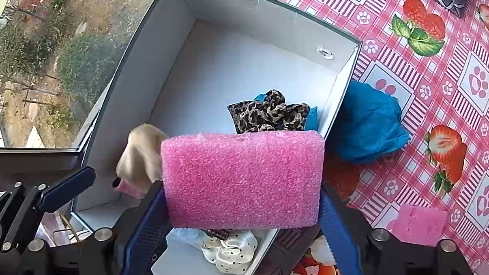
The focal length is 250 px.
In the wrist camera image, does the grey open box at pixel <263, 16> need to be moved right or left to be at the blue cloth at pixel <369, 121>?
right
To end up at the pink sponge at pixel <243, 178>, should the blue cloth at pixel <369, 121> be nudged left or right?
left
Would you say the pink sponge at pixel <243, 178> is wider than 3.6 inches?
no
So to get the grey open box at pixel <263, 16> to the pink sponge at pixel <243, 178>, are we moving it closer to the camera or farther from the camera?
closer
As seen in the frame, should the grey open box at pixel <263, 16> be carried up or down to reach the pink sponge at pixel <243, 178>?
down
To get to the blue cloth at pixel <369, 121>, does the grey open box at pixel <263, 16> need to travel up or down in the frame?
down
